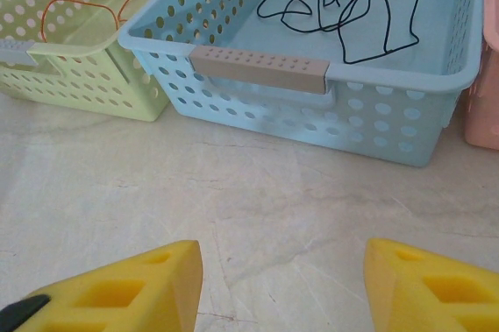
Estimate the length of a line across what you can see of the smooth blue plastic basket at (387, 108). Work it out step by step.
Real size ≈ 20.5 cm
Opposite edges: (121, 33), (480, 41)
Apparent size = √((480 − 121)² + (41 − 33)²) = 359 px
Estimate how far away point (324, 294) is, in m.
0.178
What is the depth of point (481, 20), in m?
0.169
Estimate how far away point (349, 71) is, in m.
0.162
